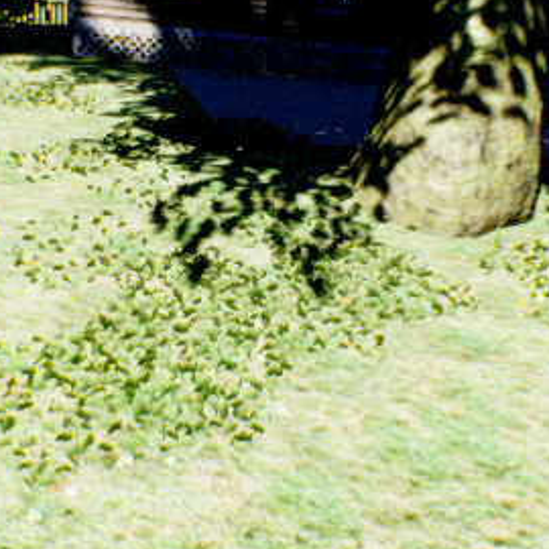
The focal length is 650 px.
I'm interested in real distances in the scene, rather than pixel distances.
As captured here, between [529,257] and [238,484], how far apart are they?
524 cm

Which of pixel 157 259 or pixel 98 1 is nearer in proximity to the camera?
pixel 157 259

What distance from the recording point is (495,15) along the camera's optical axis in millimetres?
7845

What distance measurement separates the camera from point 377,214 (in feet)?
28.3

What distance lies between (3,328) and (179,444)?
71.4 inches

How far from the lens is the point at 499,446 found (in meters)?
4.71

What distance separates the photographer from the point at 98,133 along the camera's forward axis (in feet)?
34.2

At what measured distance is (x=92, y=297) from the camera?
221 inches

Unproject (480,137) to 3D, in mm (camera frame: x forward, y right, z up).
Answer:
(8208, 2584, 1770)

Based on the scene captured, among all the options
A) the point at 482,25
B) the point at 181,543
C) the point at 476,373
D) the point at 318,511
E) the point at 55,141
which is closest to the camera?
the point at 181,543

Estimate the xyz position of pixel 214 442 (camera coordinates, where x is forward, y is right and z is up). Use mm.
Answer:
(4171, -381, -999)

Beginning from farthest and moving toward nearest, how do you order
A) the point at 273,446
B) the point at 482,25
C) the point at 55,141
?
the point at 55,141 > the point at 482,25 > the point at 273,446

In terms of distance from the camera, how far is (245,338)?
5339 millimetres

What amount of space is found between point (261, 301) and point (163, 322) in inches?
37.8

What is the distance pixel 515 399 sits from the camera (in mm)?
5245

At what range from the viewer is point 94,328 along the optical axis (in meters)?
5.18

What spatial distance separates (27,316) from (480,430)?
11.5 ft

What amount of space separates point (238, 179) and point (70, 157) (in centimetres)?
242

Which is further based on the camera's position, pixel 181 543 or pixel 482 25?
pixel 482 25

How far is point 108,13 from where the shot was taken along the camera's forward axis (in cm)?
1715

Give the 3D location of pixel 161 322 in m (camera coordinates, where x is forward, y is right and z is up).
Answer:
(5.38, -0.93, -0.36)

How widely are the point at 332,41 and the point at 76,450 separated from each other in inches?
701

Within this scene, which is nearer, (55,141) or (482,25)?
(482,25)
